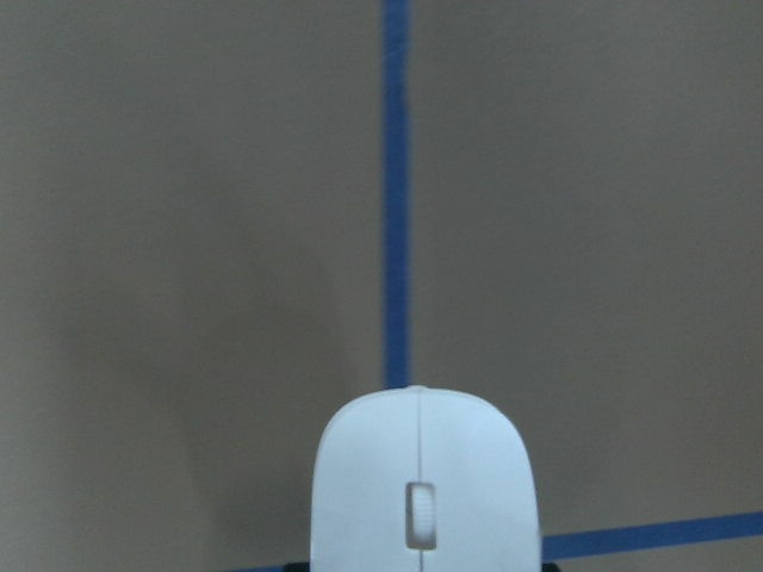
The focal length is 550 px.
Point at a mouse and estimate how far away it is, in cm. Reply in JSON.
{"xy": [425, 485], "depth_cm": 12.0}
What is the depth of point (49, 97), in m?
0.20
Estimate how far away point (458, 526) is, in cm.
11.8
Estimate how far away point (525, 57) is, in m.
0.23
